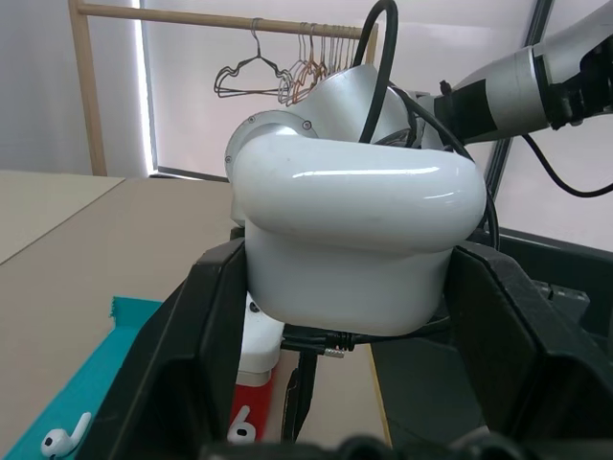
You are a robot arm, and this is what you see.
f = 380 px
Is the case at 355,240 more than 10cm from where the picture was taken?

nope

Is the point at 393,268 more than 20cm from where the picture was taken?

nope

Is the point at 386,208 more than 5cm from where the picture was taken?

yep

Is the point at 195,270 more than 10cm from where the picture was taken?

nope

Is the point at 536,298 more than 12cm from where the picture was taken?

nope

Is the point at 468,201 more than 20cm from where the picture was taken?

nope

